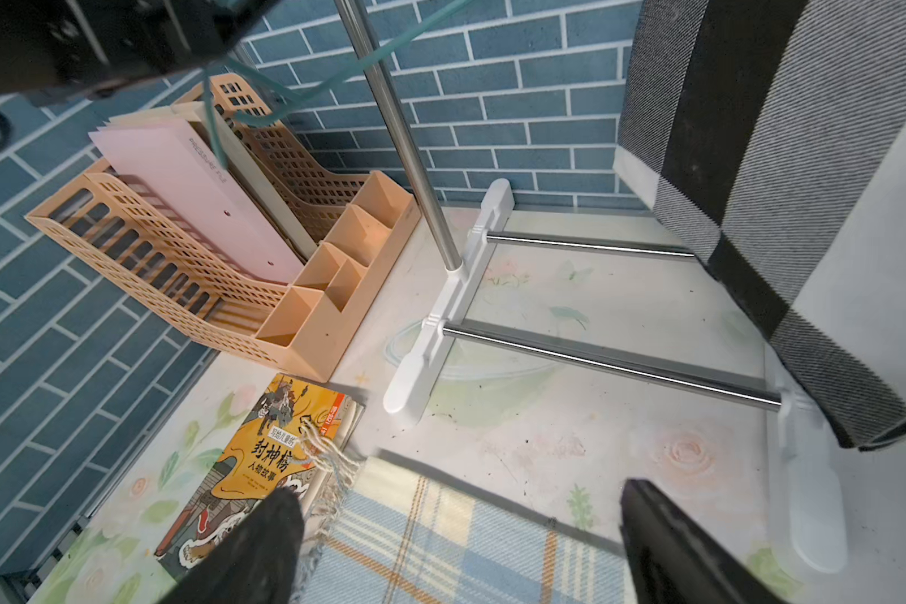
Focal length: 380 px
Operator: how far should the hand go to the side and up or down to be in front of the plaid cloth located at (805, 121)
I need it in cm. No need to be exact. Digits only. Use signs: + is right and up.
Robot: (20, 7)
Operator: I need the approach-axis distance from the fingertips to the plaid cloth located at (805, 121). I need it in cm. No need to be exact. Digits only.
Robot: 18
